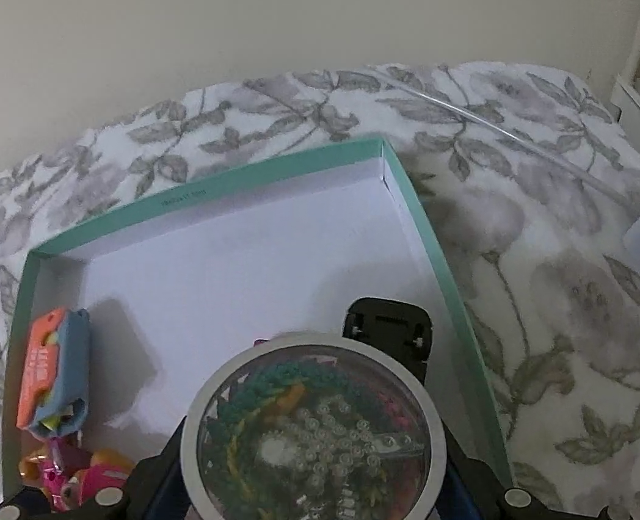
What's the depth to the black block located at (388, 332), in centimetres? 13.9 cm.
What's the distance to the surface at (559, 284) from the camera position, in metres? 0.171 m.
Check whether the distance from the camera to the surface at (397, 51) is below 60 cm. Yes.
